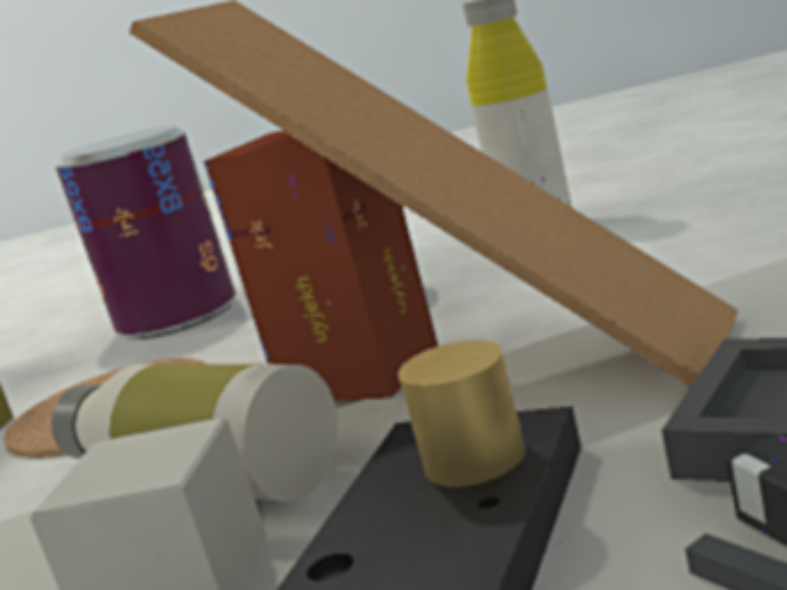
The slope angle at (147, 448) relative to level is 0 degrees.
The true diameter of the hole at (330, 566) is 0.013 m.
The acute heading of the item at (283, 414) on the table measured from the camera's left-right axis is 35 degrees.
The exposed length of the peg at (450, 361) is 0.034 m.
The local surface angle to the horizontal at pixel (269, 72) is 40 degrees.
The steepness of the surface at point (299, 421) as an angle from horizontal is 90 degrees.
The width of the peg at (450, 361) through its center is 0.032 m.
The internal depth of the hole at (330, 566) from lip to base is 0.004 m.
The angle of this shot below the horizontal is 16 degrees.
